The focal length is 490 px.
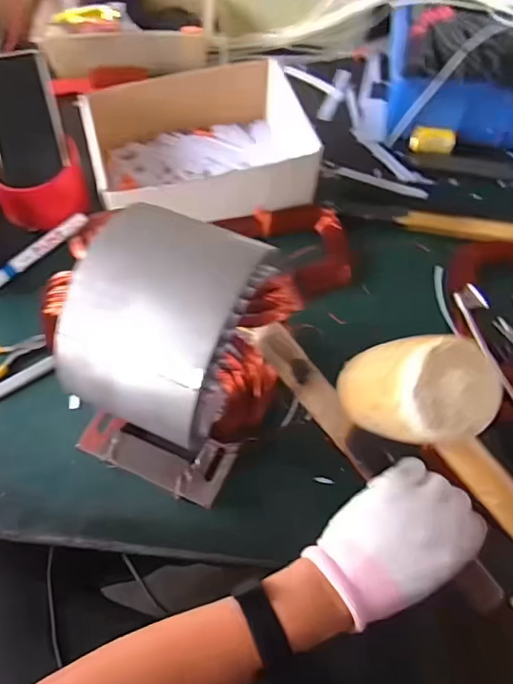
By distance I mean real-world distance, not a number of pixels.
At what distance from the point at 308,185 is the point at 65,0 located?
1.675 ft

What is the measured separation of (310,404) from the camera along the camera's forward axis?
1.256ft

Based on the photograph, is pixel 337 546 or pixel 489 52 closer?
pixel 337 546

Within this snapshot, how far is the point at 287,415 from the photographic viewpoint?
0.445 meters

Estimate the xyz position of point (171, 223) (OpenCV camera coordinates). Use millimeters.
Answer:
(-61, -80, 341)

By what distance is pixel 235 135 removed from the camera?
0.654 meters

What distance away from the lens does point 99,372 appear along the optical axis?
311 millimetres

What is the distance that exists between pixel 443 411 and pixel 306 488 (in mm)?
255

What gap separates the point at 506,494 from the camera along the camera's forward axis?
296mm

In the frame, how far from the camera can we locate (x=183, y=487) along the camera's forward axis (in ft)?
1.322

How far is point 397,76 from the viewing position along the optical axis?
24.83 inches

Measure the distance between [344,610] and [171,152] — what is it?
0.558 meters

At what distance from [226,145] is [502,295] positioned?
0.378 m

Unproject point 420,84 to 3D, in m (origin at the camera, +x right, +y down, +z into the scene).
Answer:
(0.186, -0.295, 0.609)

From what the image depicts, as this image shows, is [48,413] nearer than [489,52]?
Yes

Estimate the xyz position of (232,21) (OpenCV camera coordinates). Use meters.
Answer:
(-0.040, -0.467, 0.759)

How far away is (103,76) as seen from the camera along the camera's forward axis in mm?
699

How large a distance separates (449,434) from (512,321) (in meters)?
0.340

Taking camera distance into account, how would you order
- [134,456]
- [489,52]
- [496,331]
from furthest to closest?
1. [489,52]
2. [496,331]
3. [134,456]

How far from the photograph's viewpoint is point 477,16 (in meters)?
0.635

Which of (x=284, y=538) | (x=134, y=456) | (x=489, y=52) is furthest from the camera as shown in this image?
(x=489, y=52)

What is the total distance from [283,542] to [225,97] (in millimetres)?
587

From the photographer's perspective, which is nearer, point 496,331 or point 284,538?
point 284,538
